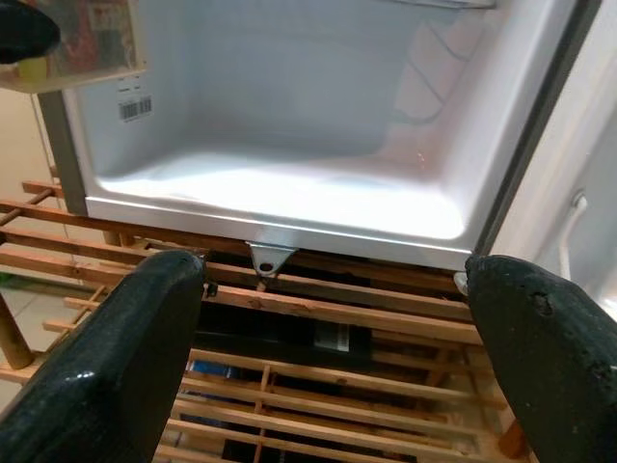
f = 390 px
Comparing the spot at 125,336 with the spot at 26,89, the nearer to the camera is the spot at 125,336.
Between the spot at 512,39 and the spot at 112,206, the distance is 378 millimeters.
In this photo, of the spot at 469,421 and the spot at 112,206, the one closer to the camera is the spot at 112,206.
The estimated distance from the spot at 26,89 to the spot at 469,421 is 523 millimeters.
